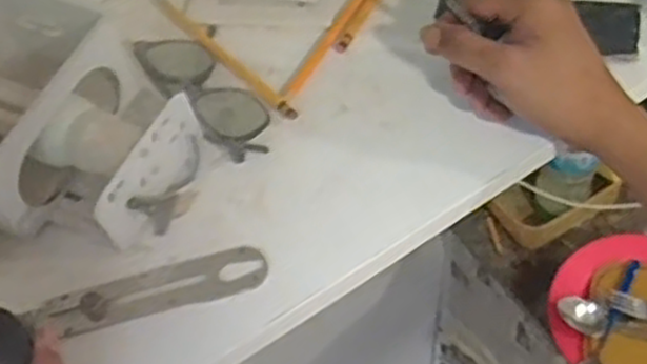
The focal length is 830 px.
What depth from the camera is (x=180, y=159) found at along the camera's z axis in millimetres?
537

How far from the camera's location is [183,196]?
548 mm

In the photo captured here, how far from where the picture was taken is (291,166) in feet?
1.763

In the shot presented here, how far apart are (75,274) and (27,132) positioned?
91 millimetres

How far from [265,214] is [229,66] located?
134 mm

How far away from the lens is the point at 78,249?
1.769 feet

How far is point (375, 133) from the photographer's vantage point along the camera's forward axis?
54.6cm

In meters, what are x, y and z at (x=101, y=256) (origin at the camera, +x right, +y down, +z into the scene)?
(-0.136, 0.045, 0.534)

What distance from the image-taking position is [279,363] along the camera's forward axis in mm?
1922

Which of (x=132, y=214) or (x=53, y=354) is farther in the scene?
(x=132, y=214)

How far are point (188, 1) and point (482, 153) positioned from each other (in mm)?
267

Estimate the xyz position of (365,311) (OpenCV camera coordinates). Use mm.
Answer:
(99, 295, 1941)

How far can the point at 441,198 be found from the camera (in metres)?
0.519

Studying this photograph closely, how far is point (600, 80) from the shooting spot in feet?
1.639

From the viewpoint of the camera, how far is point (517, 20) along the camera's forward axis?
0.507 m

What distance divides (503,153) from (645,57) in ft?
0.421

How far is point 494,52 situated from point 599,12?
14.2 cm

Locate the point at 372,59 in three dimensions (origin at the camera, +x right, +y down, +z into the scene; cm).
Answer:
(3.6, -8.9, 59.6)

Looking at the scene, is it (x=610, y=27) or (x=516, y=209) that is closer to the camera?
(x=610, y=27)

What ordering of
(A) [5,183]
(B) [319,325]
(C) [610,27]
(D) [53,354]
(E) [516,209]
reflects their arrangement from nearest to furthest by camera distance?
(D) [53,354], (A) [5,183], (C) [610,27], (E) [516,209], (B) [319,325]

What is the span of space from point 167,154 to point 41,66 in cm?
16.5

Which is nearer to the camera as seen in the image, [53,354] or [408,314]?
[53,354]

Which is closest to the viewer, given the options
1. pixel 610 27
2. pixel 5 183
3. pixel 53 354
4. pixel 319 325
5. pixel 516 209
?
pixel 53 354
